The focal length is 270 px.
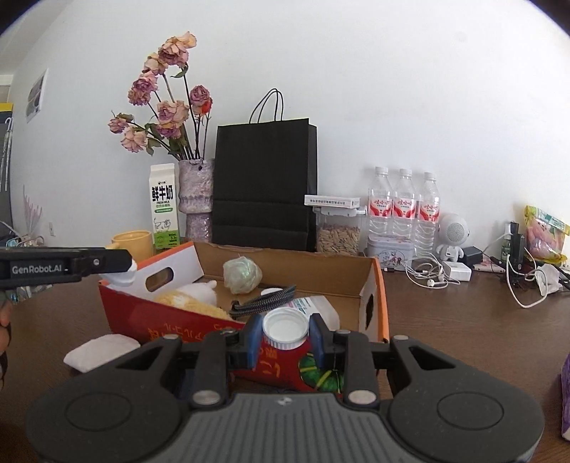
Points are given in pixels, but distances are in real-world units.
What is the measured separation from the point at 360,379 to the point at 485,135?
775 mm

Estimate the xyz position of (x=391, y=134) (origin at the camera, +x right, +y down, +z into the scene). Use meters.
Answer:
(0.274, -0.317, 0.595)

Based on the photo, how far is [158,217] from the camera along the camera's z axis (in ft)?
2.157

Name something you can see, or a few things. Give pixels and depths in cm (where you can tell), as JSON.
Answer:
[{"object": "open red-and-orange cardboard box", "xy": [171, 317], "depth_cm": 23.9}, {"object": "white cloth", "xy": [101, 350], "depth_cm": 22.7}, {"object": "yellow plush toy", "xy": [192, 303], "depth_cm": 27.6}, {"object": "pale green ball", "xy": [242, 273], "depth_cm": 40.5}, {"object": "black braided cable", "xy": [263, 303]}]

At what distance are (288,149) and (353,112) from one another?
21.9 centimetres

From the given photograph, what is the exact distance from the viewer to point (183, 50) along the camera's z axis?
0.396 m

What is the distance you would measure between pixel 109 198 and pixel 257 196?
764 mm

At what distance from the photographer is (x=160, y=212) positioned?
65.7 cm

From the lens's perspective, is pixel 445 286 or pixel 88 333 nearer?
pixel 88 333

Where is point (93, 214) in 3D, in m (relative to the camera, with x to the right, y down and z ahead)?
(-0.912, -0.202, 1.003)

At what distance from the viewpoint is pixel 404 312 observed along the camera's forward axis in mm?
376

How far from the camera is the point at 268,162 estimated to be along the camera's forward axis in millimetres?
602

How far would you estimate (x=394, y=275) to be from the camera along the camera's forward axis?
1.722 ft

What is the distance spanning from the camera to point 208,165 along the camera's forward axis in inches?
25.66

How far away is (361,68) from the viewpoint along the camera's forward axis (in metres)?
0.560

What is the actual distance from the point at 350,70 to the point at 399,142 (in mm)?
242

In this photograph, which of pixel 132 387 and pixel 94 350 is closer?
pixel 132 387

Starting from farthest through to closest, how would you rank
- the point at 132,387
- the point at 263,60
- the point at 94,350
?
1. the point at 263,60
2. the point at 94,350
3. the point at 132,387
